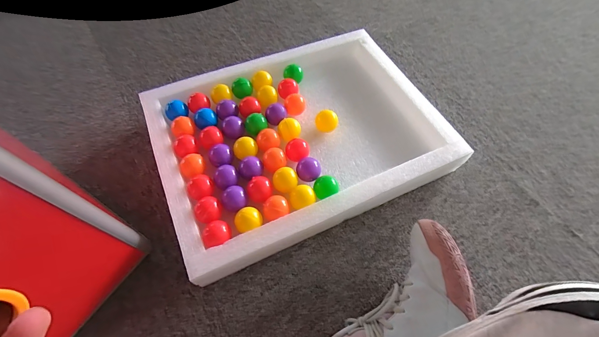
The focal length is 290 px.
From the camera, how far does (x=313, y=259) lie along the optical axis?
41.9 cm

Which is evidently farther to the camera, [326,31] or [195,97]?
[326,31]

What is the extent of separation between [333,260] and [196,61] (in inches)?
19.24

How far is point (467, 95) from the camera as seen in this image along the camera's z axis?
58.2 cm

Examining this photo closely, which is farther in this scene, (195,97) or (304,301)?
(195,97)

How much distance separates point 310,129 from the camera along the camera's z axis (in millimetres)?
491

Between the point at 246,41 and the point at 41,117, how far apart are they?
0.419m

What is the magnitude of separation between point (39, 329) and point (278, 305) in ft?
0.991

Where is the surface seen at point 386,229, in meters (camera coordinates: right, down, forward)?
(0.134, 0.094, 0.444)

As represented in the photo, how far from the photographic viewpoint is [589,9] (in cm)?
73.6

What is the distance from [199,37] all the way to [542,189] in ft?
2.396

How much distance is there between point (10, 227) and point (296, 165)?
16.67 inches

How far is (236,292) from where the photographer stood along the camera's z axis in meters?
0.395

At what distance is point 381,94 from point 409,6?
368 mm

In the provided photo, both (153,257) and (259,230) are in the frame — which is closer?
(259,230)

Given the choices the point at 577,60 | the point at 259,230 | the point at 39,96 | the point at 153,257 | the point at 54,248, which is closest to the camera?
the point at 259,230

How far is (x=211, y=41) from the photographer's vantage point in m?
0.643

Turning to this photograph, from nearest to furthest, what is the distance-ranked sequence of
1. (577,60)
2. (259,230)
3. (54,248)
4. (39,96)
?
(259,230) < (54,248) < (39,96) < (577,60)

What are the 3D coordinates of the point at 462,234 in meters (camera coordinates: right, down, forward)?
(0.249, 0.100, 0.441)

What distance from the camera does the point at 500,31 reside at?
26.79 inches

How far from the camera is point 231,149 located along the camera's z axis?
440mm

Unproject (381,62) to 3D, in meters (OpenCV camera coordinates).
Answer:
(0.152, -0.197, 0.537)

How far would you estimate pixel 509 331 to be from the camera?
0.236 meters
